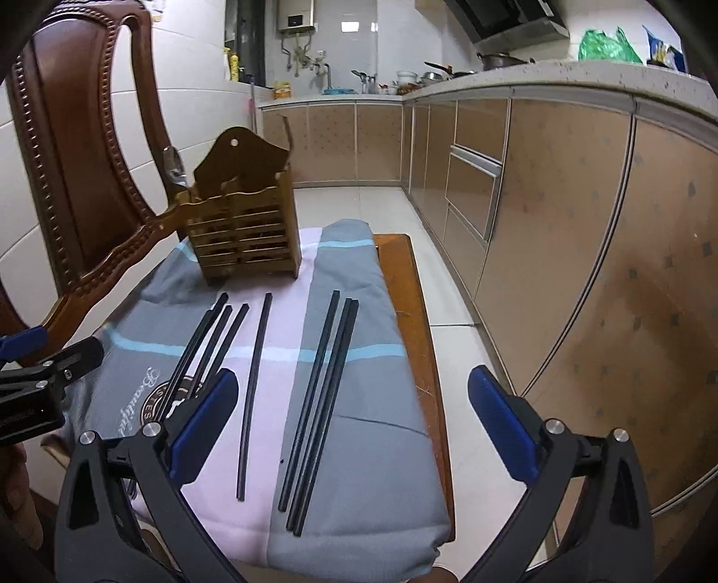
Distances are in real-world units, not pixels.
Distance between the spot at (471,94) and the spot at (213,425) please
I'd say 103.9 cm.
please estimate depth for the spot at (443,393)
67.4 cm.
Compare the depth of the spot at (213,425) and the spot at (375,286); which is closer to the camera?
The spot at (213,425) is closest.
